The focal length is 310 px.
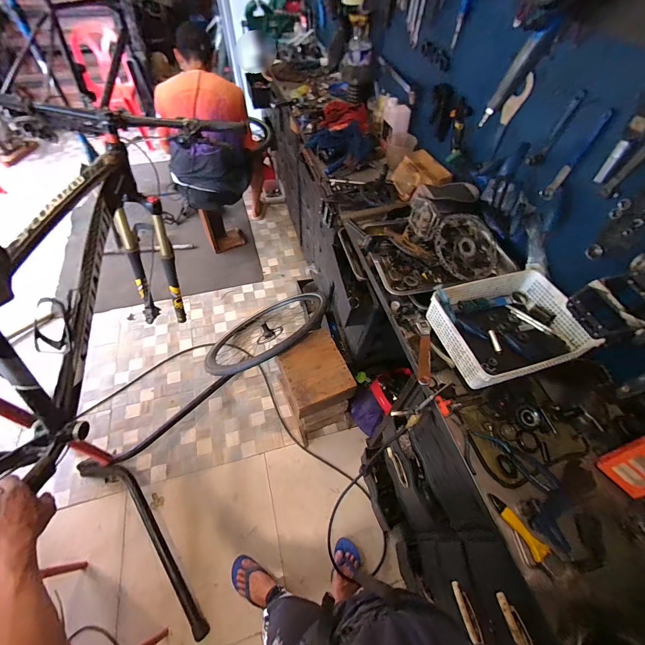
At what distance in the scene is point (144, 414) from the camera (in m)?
1.493

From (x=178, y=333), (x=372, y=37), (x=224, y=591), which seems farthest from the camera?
(x=178, y=333)

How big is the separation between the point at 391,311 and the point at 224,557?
114.2 centimetres

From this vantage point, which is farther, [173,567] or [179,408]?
[179,408]

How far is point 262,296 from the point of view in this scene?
1963mm

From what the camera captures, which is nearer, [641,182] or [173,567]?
[641,182]

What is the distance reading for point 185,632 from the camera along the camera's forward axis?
1064mm

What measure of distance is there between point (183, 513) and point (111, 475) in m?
0.337

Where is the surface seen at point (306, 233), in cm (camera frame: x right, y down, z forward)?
(-10.4, -56.3, 195.7)

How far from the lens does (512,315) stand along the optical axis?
820mm

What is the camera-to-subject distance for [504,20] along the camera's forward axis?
2.526ft

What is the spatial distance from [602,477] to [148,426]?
5.386ft

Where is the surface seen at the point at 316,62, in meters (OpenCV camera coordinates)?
(-0.039, -1.577, 1.871)

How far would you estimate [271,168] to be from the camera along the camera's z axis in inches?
97.97

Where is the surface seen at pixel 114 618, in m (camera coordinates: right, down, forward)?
(-0.727, 1.038, 1.079)

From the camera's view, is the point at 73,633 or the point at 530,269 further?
the point at 73,633

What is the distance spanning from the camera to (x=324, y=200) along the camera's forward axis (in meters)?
1.142

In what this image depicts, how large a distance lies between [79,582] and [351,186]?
175.7 cm

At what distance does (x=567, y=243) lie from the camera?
0.730 metres

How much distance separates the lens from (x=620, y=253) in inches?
25.19

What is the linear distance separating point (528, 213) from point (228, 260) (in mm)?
1757

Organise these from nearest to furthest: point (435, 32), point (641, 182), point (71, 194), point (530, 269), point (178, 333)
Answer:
point (641, 182)
point (71, 194)
point (530, 269)
point (435, 32)
point (178, 333)

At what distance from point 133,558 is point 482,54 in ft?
6.696
